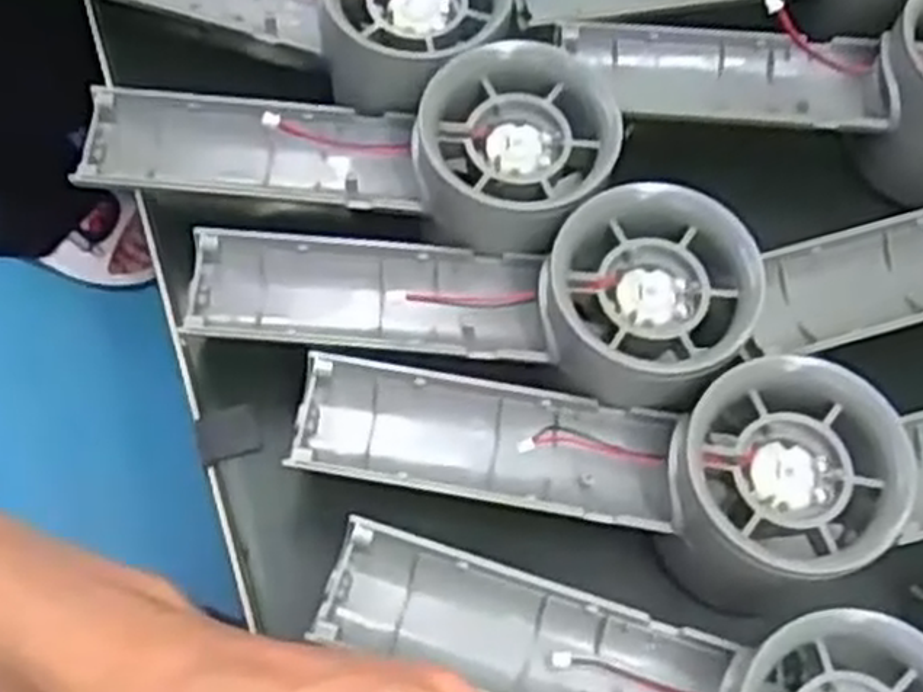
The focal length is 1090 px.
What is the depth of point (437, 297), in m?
0.285
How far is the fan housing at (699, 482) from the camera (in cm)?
28.3
